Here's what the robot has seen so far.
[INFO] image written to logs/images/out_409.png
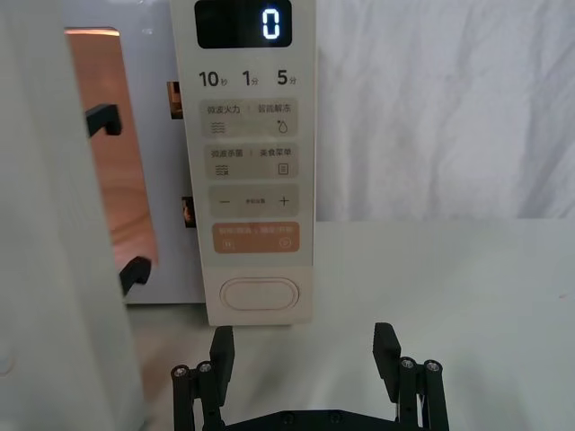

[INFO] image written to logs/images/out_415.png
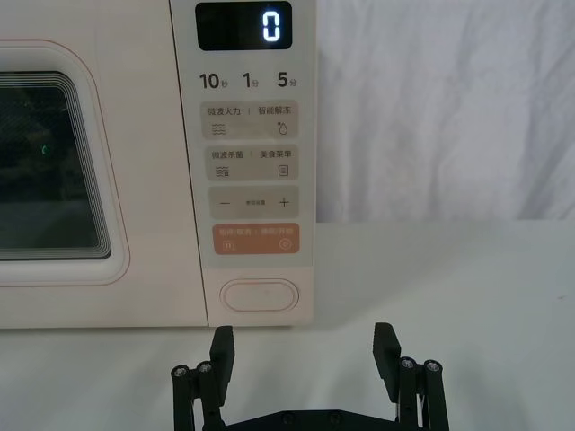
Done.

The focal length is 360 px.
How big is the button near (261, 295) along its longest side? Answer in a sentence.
In the real world, the longest dimension of the button near (261, 295) is about 6 centimeters.
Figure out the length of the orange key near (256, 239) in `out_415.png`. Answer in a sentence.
The longest visible dimension of the orange key near (256, 239) in `out_415.png` is 6 centimeters.
